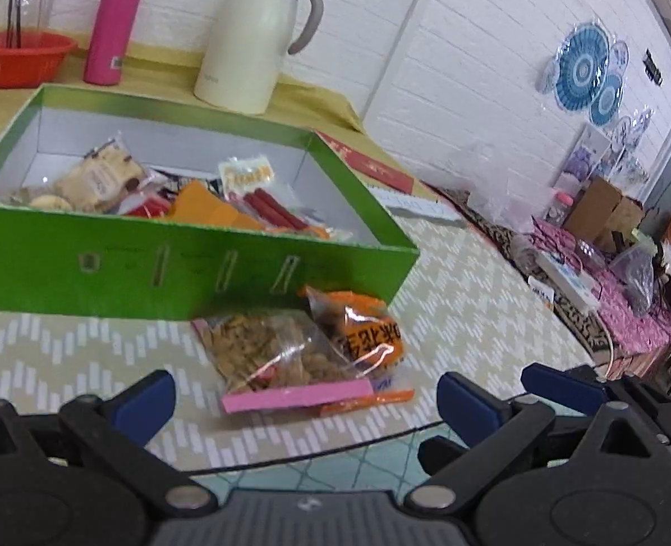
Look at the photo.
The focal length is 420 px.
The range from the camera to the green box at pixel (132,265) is 19.7 centimeters.
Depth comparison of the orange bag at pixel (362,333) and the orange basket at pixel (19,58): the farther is the orange basket.
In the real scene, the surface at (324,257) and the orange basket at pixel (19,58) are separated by 49.5 centimeters, point to point.
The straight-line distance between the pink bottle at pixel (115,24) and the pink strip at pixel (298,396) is 59.9 centimeters.
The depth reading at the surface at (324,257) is 24.8 centimeters.
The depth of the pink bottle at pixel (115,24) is 47.7 centimeters.
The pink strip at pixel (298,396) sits 19.1 centimeters from the camera.
